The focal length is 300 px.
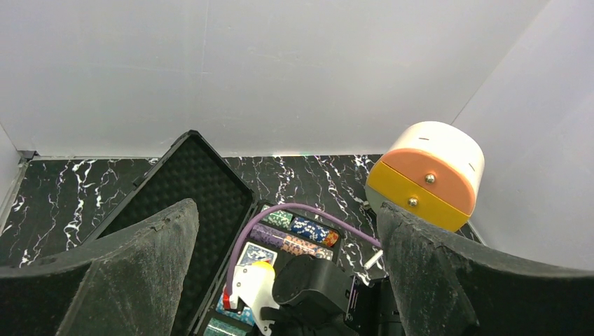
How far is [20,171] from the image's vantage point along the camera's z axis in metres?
0.659

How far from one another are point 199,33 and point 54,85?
1.025 feet

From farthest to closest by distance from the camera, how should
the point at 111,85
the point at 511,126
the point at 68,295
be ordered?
the point at 511,126 > the point at 111,85 > the point at 68,295

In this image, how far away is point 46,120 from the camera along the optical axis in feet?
2.139

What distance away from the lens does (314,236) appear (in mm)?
648

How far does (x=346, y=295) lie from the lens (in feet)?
0.952

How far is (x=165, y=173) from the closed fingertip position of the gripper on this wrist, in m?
0.463

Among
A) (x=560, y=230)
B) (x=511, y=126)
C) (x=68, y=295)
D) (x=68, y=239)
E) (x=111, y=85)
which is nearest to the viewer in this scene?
(x=68, y=295)

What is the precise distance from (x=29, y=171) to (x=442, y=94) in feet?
3.500

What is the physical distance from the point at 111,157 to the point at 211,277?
16.41 inches

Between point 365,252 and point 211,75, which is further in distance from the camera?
point 365,252

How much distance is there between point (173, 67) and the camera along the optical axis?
2.092 ft

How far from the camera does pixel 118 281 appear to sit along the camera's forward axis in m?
0.081

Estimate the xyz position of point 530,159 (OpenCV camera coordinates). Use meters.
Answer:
(0.602, -0.029, 0.754)

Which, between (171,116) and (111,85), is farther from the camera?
(171,116)

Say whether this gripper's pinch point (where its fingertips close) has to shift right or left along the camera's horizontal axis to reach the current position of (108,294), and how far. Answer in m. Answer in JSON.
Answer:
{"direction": "left", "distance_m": 0.044}

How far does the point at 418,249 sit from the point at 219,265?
0.518 metres

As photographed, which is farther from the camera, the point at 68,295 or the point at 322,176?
the point at 322,176

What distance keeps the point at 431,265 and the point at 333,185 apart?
30.04 inches

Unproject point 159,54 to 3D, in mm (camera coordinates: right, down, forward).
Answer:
(-269, -237, 612)

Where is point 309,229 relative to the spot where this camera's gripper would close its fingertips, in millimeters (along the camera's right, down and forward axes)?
(42, 108, 505)

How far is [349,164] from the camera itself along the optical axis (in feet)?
3.055

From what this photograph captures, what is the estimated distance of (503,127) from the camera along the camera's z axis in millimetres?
818

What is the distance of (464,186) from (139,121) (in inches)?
28.75

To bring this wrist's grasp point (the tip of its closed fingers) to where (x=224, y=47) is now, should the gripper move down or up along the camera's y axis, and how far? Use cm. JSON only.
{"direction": "up", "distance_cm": 27.7}

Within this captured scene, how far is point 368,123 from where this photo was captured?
35.31 inches

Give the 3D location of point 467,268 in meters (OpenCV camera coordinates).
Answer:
(0.043, 0.024, 0.074)
